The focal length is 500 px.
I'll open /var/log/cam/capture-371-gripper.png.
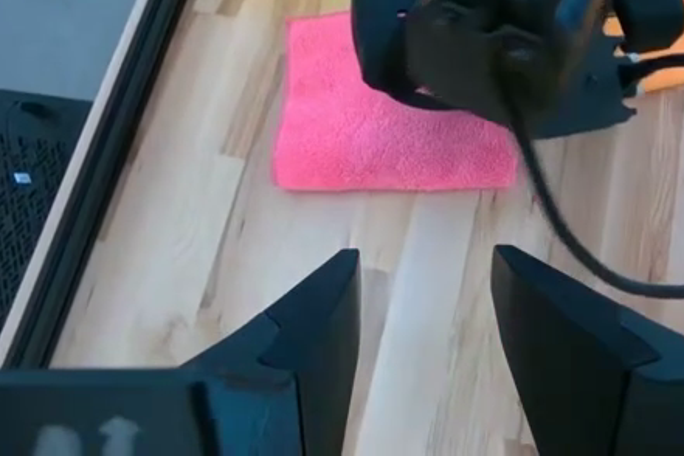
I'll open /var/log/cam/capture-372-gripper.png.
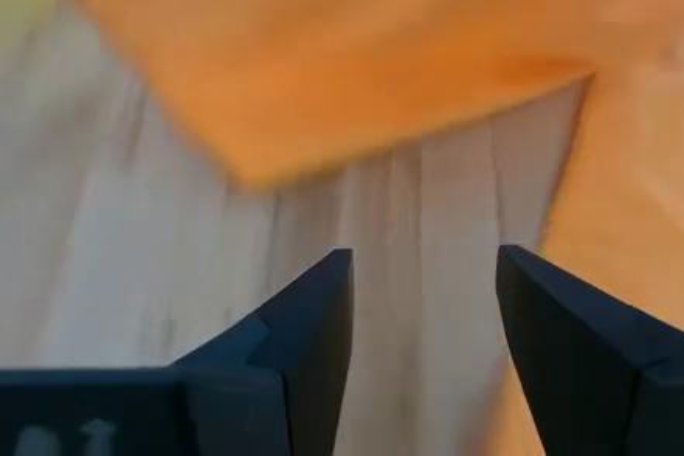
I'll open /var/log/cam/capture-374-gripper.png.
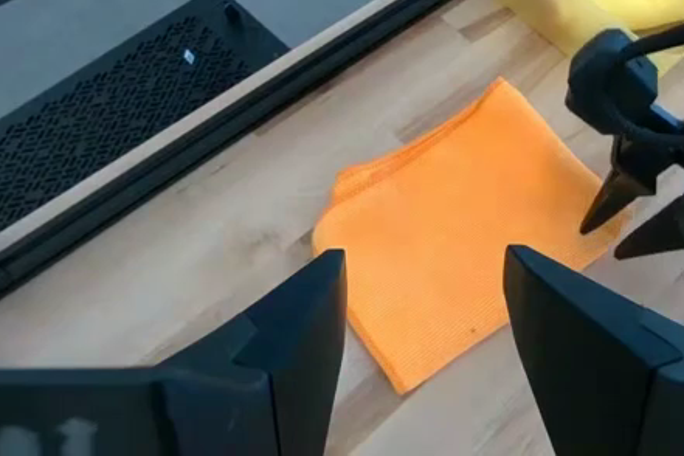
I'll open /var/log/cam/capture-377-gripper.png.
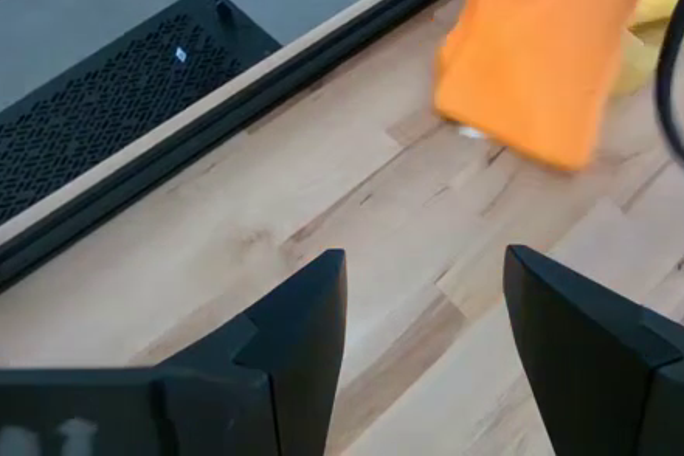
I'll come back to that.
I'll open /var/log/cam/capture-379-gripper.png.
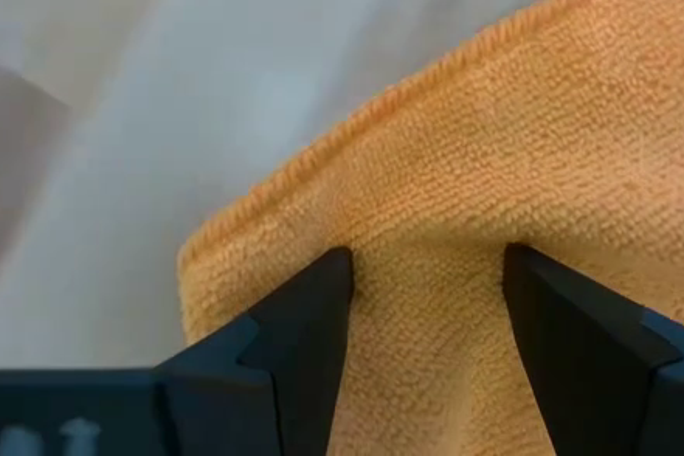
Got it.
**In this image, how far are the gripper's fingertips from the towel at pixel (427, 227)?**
0.6 in.

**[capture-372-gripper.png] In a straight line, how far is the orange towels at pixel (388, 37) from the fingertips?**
9.0 in.

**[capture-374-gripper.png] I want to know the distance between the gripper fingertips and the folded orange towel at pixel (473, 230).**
10.6 in.

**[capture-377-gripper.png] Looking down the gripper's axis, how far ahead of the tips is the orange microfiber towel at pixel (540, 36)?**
12.0 in.

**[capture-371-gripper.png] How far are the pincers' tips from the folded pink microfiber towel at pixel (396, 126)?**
10.8 in.

